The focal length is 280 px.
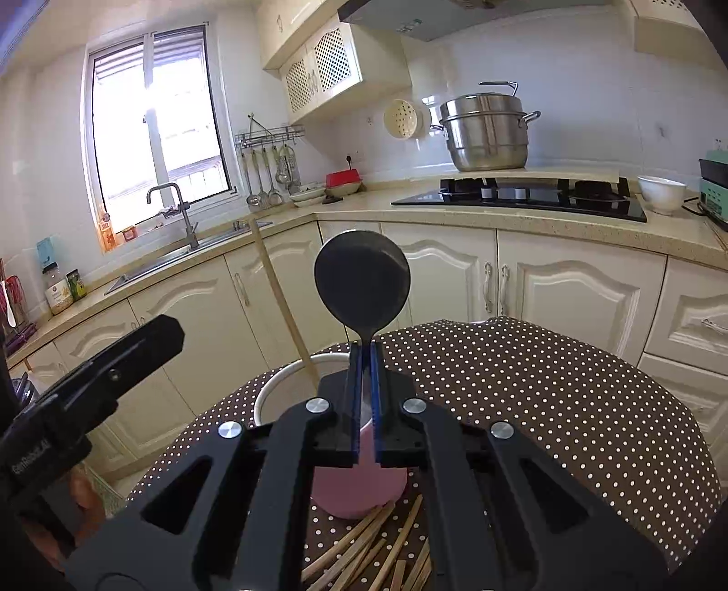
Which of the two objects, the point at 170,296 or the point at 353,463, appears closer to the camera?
the point at 353,463

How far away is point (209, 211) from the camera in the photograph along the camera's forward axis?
1404mm

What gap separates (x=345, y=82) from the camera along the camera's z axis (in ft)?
3.457

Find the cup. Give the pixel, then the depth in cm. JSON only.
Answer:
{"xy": [359, 490], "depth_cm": 13.4}

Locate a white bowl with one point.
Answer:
(659, 193)

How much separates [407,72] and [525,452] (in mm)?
1510

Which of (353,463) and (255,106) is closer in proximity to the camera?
(353,463)

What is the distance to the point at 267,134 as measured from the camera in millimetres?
1472

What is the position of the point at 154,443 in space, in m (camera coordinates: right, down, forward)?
(-0.962, 0.741, 0.842)

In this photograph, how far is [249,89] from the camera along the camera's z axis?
4.371 feet

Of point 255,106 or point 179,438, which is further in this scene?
point 255,106

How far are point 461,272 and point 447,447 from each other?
27.24 inches

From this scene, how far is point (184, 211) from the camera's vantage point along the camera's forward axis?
1.172 m

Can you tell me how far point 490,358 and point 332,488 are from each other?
0.741 feet

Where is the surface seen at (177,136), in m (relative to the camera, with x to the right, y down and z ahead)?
(-1.127, -0.870, 1.235)

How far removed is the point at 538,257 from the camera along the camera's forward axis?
0.520 m

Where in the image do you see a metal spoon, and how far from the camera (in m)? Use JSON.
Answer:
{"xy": [362, 282], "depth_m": 0.116}

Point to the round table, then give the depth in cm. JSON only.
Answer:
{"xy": [568, 409], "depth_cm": 18.8}

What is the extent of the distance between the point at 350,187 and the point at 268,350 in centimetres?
104.6

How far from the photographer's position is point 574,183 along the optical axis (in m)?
0.602

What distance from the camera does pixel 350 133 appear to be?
1622 mm
